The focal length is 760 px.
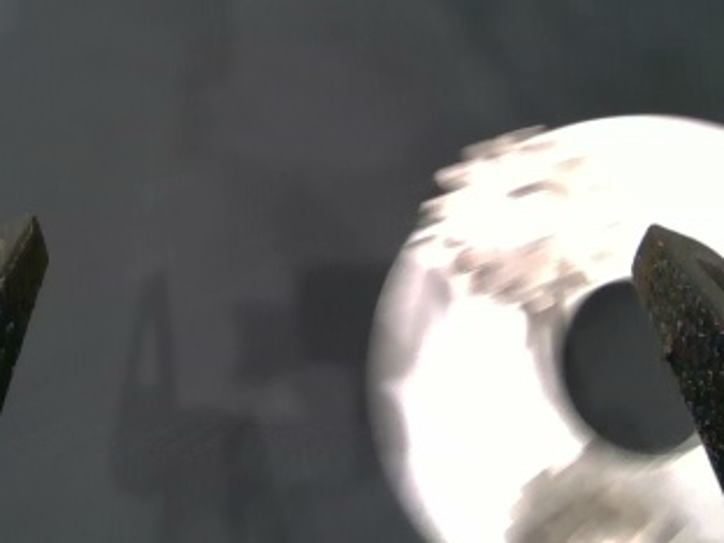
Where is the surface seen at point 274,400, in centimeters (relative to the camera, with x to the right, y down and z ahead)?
(-2.5, 3.6, 21.1)

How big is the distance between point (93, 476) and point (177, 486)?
0.079ft

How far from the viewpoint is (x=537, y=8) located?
22.0 cm

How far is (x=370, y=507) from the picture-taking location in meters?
0.213

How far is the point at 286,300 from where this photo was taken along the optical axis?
21.2 cm

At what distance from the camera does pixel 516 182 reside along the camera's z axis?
211mm

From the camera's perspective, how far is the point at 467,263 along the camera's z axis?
20.9 centimetres

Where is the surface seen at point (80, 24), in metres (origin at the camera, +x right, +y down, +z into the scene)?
(-0.082, -0.072, 0.209)

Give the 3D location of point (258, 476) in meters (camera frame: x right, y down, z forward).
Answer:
(-0.029, 0.058, 0.211)

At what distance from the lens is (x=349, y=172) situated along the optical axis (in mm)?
214

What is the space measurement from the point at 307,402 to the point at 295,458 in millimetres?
16

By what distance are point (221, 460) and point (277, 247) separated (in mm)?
62

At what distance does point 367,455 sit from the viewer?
0.213 metres

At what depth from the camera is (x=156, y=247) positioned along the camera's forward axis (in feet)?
0.688

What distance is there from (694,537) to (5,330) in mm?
188

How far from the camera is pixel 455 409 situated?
20.9 cm

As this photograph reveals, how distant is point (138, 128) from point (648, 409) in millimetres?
163

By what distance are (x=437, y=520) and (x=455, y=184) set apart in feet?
0.302
